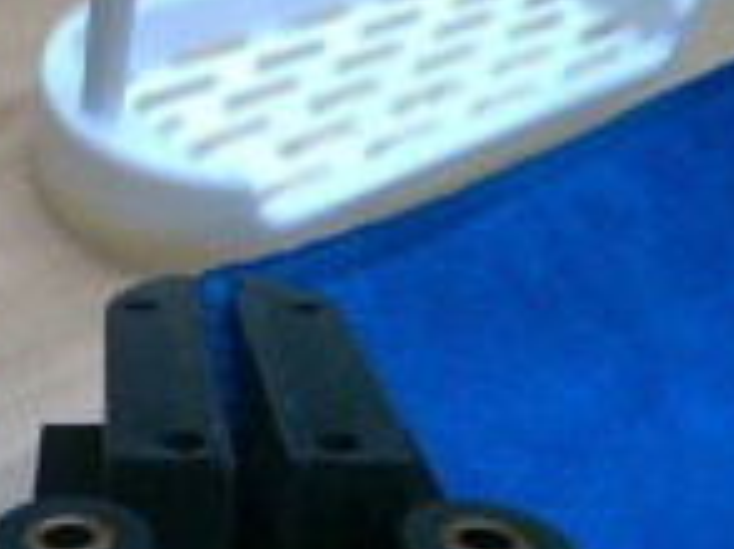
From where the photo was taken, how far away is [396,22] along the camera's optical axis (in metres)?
0.267

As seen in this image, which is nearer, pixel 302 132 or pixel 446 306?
pixel 446 306

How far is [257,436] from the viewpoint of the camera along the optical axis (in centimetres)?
8.8

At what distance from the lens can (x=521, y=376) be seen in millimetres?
185

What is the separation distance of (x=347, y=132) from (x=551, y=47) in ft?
0.223

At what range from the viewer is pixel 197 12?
9.39 inches

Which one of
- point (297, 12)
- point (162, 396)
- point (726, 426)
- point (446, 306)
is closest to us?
point (162, 396)

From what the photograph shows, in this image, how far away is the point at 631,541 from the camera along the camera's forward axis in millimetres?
181

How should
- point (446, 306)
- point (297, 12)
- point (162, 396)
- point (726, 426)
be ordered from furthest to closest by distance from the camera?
point (297, 12)
point (726, 426)
point (446, 306)
point (162, 396)

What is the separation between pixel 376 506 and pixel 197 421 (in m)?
0.015

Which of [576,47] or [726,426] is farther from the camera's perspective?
[576,47]

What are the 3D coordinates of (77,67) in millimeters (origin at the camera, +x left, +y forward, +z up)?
(55, 201, 40)

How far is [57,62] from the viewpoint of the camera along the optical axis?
0.199 m

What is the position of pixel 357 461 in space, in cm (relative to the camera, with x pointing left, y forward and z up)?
(0.1, 7.9, -1.3)

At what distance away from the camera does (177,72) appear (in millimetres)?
230

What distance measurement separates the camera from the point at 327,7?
26.4 cm

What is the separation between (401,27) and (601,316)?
9.8cm

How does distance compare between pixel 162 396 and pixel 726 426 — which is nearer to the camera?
pixel 162 396

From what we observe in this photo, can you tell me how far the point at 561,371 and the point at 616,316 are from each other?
0.72 inches

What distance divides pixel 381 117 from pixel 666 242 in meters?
0.061

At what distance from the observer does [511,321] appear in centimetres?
18.6

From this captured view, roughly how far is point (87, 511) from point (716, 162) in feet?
0.578

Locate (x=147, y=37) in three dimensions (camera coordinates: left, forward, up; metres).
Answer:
(0.047, 0.229, 0.051)
